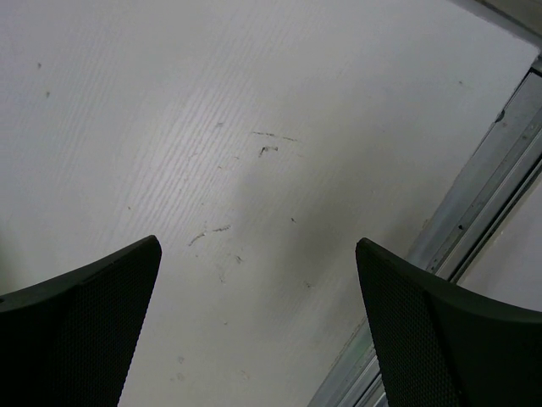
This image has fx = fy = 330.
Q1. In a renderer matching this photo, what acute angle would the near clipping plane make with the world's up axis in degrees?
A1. ~81°

